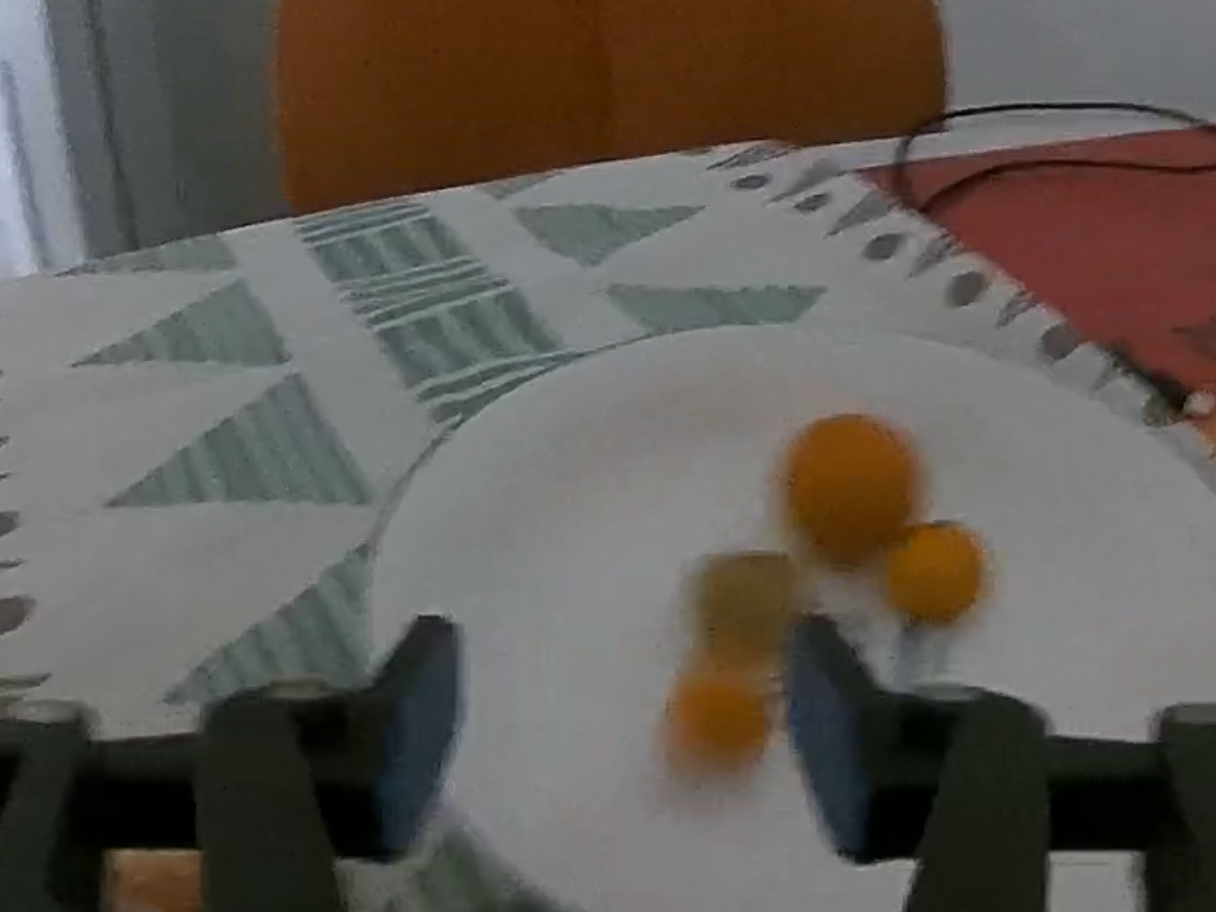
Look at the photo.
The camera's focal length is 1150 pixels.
(1) Relative to the orange at (851, 463), where is the white plate at (559, 526) along the camera's left/right, up/down and forward/back axes? Use centimetres.
Solution: left 7.1 centimetres / down 1.6 centimetres / forward 0.6 centimetres
(2) Is the orange at (851, 463) too wide to fit between the fingers when they open to 5.4 centimetres? Yes or no?
Solution: no
